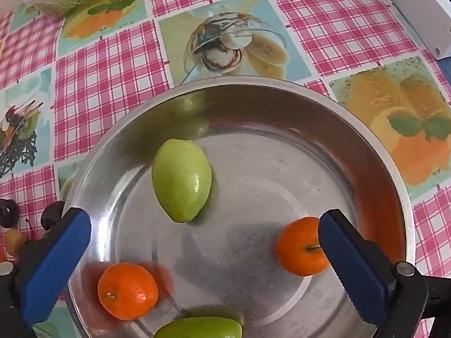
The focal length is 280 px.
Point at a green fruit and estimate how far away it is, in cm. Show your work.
Location: (180, 166)
Endpoints: (181, 139), (181, 222)
Size in the image = 222 - 139 = 83 px
Real size ~ 5.3 cm
Depth = focal length * real size / size in the image = 280 * 5.3 / 83 = 17.9 cm
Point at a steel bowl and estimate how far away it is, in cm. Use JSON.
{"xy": [287, 154], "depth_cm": 19.1}
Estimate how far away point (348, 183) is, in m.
0.171
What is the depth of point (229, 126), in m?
0.204
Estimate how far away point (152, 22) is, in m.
0.270
